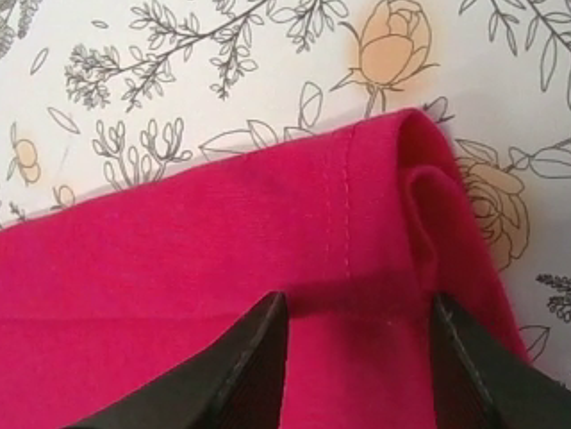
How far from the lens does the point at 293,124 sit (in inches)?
6.50

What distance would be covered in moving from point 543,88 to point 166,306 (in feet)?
0.39

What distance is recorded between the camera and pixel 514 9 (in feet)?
0.43

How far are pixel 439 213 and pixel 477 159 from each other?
0.01 metres

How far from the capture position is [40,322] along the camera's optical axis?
0.780ft

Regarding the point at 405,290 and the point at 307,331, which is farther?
the point at 307,331

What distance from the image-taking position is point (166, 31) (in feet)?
0.59

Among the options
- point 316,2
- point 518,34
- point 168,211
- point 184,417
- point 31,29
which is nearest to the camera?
point 184,417

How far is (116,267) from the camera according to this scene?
0.20 m

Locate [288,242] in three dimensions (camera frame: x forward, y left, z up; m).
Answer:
(0.160, -0.001, -0.006)

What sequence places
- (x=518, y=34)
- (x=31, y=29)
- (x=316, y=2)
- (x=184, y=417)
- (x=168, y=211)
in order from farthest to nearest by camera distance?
(x=31, y=29) > (x=168, y=211) > (x=316, y=2) > (x=518, y=34) > (x=184, y=417)

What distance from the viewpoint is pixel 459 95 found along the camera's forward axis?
0.14m

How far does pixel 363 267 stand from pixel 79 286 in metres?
0.11

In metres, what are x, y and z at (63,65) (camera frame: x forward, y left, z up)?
(0.206, 0.062, 0.042)

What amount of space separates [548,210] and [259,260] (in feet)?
0.22

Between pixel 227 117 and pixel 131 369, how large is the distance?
87 mm

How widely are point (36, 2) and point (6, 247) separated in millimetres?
78

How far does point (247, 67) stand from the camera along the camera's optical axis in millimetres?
170

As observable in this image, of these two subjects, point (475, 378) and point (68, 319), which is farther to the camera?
point (68, 319)

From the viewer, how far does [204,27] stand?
17.5 cm

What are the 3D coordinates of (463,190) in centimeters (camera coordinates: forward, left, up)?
(14.0, -3.6, 0.5)

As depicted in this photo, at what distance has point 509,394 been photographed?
8.8cm

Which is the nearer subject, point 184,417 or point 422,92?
point 184,417
